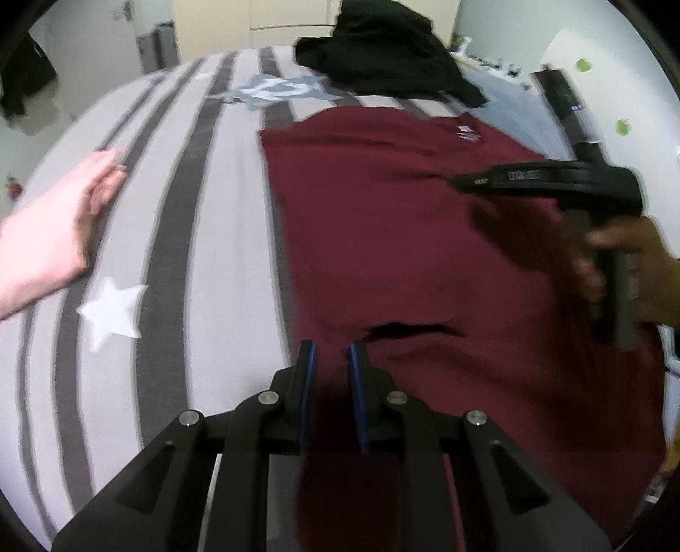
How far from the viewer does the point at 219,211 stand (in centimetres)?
18.4

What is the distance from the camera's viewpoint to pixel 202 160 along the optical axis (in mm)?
220

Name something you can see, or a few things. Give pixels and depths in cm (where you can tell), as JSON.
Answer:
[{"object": "grey-and-white striped bed", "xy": [179, 237], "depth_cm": 16.8}, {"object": "folded pink garment", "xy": [51, 237]}]

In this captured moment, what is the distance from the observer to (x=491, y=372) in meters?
0.121

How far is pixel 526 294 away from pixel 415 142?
0.190 meters

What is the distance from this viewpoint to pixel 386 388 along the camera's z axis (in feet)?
0.266

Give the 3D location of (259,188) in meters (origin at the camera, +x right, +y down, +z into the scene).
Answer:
(-0.061, -0.072, 0.200)

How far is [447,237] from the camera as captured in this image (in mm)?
169

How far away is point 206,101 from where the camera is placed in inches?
12.08

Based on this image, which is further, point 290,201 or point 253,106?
point 253,106

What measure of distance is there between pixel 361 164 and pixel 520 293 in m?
0.166

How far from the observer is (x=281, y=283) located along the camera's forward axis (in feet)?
0.512

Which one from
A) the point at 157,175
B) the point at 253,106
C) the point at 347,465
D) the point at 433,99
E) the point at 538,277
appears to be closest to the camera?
the point at 347,465

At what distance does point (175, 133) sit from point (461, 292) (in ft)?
1.174

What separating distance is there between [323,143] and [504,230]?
0.601 feet

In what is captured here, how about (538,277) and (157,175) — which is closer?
(538,277)

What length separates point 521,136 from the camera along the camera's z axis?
1.184 ft

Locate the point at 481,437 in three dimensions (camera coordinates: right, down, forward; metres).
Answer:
(0.041, 0.045, 0.053)
